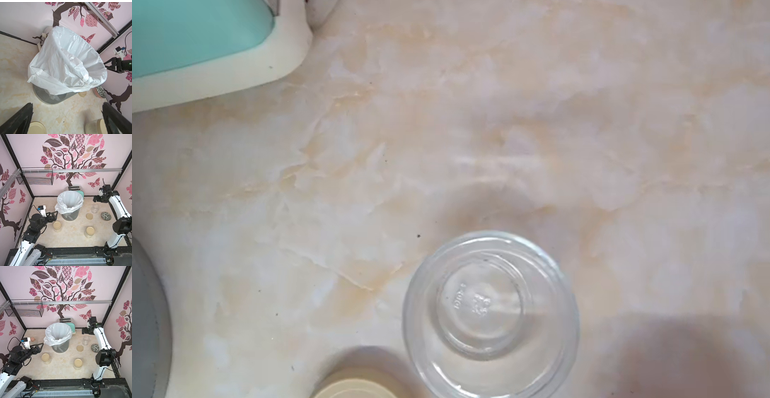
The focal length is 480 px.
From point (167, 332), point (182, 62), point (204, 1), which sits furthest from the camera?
point (167, 332)

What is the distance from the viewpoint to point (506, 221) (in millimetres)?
331

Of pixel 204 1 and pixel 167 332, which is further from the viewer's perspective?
pixel 167 332

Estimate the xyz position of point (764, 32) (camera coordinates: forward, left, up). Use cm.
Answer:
(34.6, -20.3, 10.0)

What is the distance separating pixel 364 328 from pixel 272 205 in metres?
0.106

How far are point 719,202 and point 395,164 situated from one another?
215 millimetres

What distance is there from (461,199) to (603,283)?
0.349 ft

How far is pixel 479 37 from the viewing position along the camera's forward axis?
13.64 inches

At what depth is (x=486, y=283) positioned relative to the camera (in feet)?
1.067

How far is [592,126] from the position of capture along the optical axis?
338 millimetres

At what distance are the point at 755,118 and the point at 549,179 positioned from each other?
13.6 centimetres

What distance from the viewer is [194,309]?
0.324m

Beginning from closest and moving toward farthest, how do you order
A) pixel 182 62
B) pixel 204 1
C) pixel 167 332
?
1. pixel 204 1
2. pixel 182 62
3. pixel 167 332

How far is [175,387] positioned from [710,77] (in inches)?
16.63

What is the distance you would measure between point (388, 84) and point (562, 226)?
0.502ft

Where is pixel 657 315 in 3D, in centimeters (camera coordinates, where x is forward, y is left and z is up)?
(32.3, -13.1, -7.2)

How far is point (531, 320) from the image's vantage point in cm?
32.3

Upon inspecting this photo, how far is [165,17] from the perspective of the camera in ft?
0.818

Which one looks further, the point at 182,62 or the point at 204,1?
the point at 182,62

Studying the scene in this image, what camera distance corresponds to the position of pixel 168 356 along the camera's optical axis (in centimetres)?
31.6

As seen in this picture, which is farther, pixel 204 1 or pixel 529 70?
pixel 529 70

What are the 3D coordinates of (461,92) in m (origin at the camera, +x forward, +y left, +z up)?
(0.342, -0.005, 0.069)

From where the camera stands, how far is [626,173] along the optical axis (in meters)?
0.334
